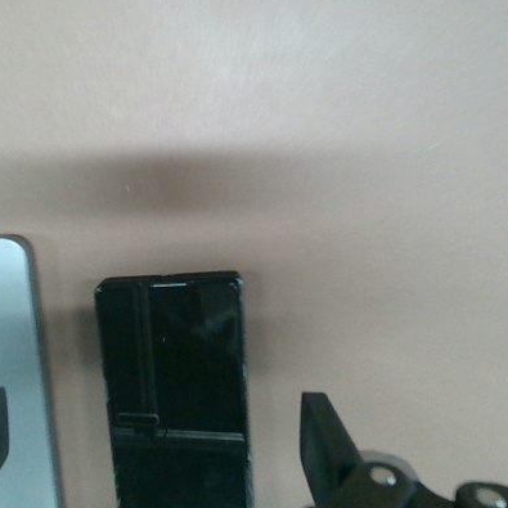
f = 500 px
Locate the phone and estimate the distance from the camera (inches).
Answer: 172,389, 9.5 inches
